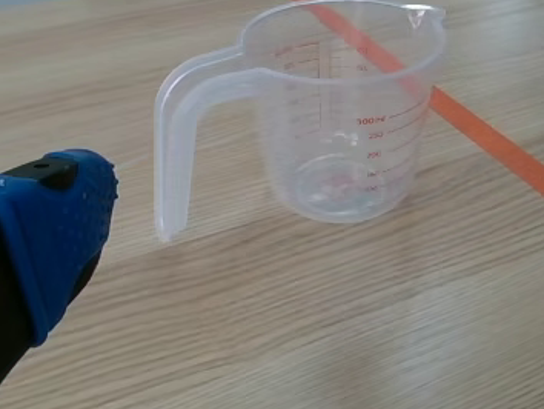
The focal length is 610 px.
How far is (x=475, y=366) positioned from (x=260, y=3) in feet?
1.34

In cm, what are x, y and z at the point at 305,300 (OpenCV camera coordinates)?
(1.4, 4.1, 26.1)

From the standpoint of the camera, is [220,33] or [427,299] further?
[220,33]

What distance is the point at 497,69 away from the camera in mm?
419

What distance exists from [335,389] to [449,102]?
0.749 ft

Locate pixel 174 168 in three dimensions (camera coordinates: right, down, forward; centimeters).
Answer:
(-4.3, -1.6, 26.9)

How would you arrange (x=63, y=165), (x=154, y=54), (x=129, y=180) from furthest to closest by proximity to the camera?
(x=154, y=54) → (x=129, y=180) → (x=63, y=165)

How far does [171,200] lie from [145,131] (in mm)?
111

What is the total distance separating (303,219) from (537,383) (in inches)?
5.16

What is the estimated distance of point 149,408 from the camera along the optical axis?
22.4cm

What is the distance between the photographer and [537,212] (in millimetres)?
295

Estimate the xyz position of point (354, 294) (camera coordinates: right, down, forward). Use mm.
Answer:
(36, 39, 261)

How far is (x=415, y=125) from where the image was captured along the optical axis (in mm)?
270

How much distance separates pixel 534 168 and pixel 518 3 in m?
0.26

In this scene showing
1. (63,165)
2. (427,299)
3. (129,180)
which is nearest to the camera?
(63,165)

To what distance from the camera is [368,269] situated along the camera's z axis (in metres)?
0.27

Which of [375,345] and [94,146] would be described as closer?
[375,345]

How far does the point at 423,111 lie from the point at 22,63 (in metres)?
0.34

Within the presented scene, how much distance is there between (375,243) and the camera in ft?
0.94

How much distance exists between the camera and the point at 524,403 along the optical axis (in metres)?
0.21

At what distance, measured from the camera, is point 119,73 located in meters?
0.45

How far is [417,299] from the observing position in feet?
0.84

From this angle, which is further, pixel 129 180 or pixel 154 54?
pixel 154 54
